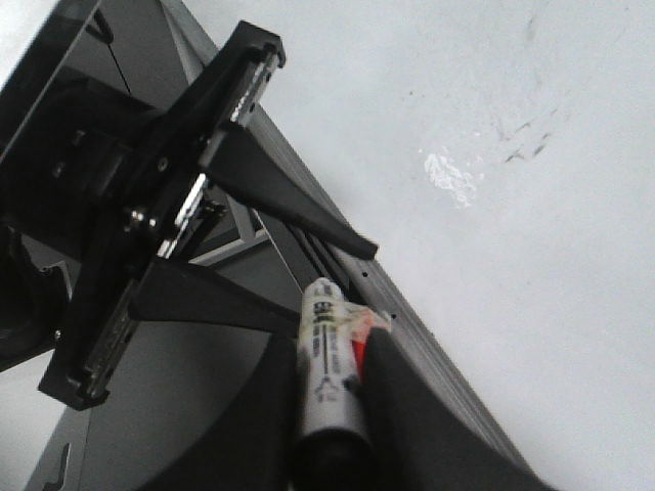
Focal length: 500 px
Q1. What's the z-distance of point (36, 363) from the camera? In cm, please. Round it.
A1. About 42cm.

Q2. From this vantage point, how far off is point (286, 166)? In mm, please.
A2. Estimated at 362mm.

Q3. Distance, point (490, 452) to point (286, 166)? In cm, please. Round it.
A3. It's about 31cm.

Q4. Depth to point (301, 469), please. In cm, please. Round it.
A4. Looks like 9cm.

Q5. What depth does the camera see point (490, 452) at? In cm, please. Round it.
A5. Its depth is about 7cm.

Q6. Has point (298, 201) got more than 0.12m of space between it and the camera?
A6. yep

